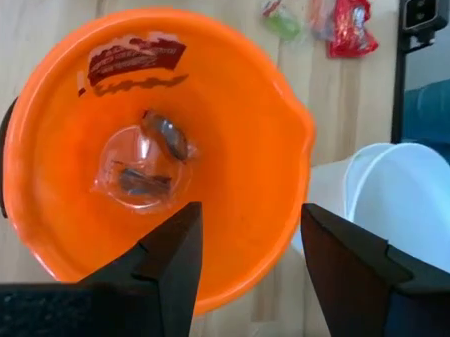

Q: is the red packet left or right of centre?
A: Right.
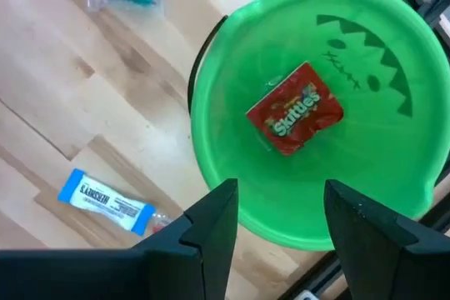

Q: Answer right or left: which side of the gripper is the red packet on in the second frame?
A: Right.
